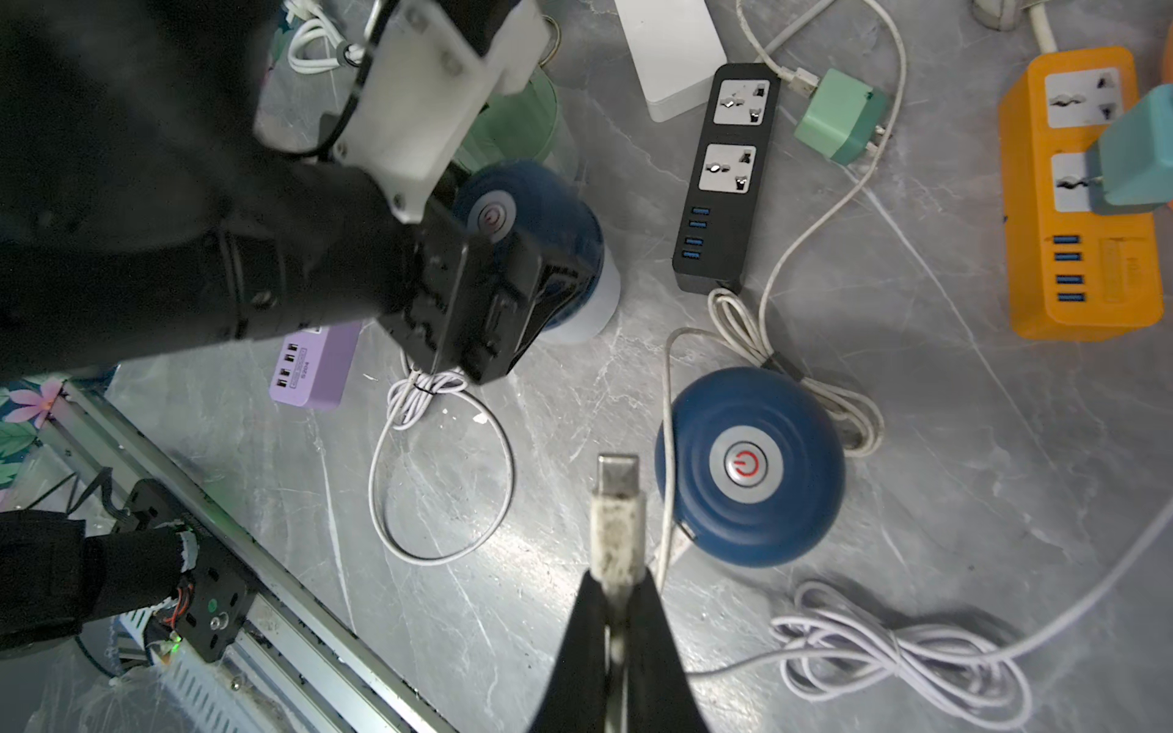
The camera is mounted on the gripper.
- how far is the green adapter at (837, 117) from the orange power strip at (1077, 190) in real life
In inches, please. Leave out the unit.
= 5.3
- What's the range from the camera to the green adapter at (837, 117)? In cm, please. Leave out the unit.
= 27.3
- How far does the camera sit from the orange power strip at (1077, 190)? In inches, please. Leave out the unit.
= 9.0
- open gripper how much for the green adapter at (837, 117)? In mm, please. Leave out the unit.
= 48
